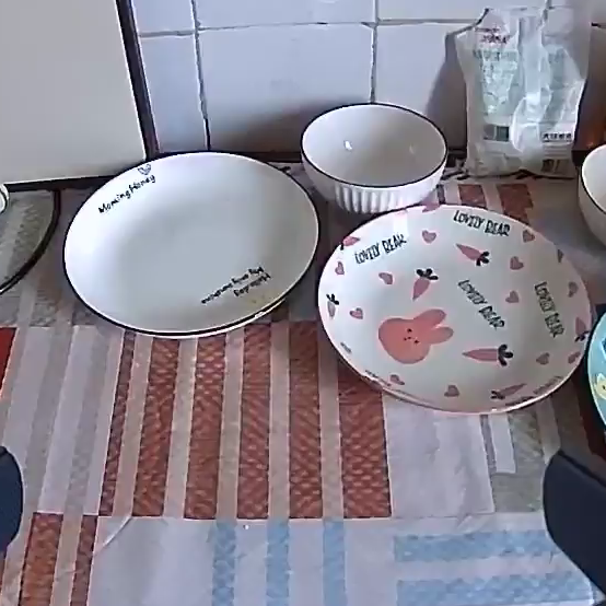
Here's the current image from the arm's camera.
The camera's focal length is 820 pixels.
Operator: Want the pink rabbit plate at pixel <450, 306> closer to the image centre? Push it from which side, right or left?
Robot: right
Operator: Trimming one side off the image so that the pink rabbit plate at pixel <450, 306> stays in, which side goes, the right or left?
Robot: left
